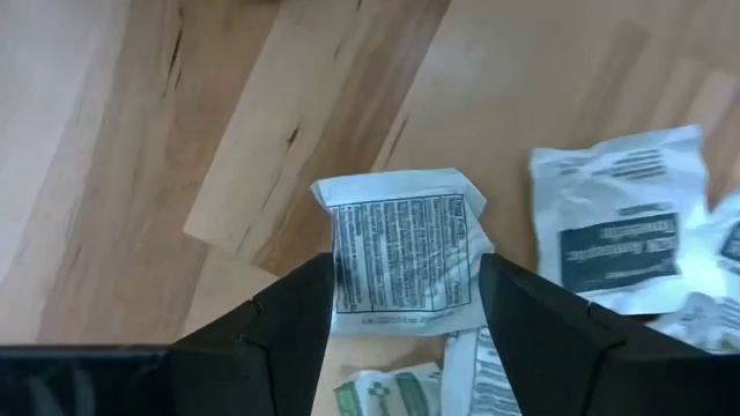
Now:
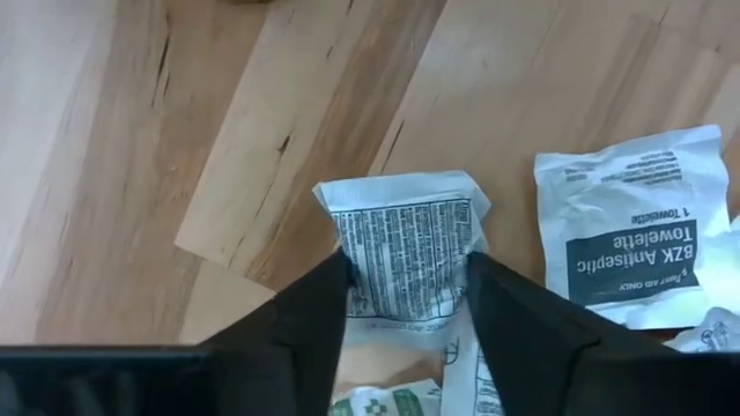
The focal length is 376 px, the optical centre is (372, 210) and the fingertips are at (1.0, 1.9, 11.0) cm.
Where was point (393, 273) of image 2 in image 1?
[390, 262]
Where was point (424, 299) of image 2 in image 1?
[419, 290]
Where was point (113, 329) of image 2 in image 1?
[120, 315]
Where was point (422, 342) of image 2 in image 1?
[419, 329]
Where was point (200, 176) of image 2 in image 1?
[210, 165]
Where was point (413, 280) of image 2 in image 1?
[408, 270]
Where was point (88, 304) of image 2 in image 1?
[97, 290]
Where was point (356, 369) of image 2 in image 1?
[358, 354]
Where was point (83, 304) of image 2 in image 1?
[92, 290]
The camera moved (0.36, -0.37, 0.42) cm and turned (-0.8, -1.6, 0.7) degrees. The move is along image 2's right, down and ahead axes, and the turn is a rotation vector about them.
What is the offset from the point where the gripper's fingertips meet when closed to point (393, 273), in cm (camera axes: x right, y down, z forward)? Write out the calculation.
Match in image 1: (390, 262)
Lens distortion: small
Without the rotation = (390, 262) rotated by (0.8, 1.6, -0.7) degrees = (401, 256)
Shift in y = 256 − 273 = -17 px
Pixels from centre = 256 − 210 = 46 px
Depth = (focal length × move down − pixels from centre × move ahead) ÷ shift = (376 × (-0.37) − 46 × 0.42) ÷ (-17) = (-139.12 − 19.32) ÷ (-17) = -158.44 ÷ (-17) = 9.3 cm
Right of the camera = (x − centre x) × depth ÷ focal length = (393 − 372) × 9.3 ÷ 376 = 0.5 cm
Down from the camera = (y − centre y) × depth ÷ focal length = (273 − 210) × 9.3 ÷ 376 = 1.6 cm
Offset = (right, down, depth) − fingertips = (0.5, 1.6, 9.3) − (1.0, 1.9, 11.0) = (-0.5, -0.3, -1.7) cm
If I closed now, would that point be between the fingertips? yes
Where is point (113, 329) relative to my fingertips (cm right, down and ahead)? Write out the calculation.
Match in image 1: (120, 315)
Lens distortion: small
Without the rotation = (120, 315) rotated by (0.8, 1.6, -0.7) degrees = (137, 310)
Shift in x = 137 − 113 = 24 px
Pixels from centre = 137 − 372 = -235 px
Depth = (focal length × move right − pixels from centre × move ahead) ÷ shift = (376 × 0.36 − (-235) × 0.42) ÷ 24 = (135.36 − (-98.7)) ÷ 24 = 234.06 ÷ 24 = 9.8 cm
Right of the camera = (x − centre x) × depth ÷ focal length = (113 − 372) × 9.8 ÷ 376 = -6.8 cm
Down from the camera = (y − centre y) × depth ÷ focal length = (329 − 210) × 9.8 ÷ 376 = 3.1 cm
Offset = (right, down, depth) − fingertips = (-6.8, 3.1, 9.8) − (1.0, 1.9, 11.0) = (-7.8, 1.2, -1.2) cm
If I closed now, would that point be between the fingertips? no
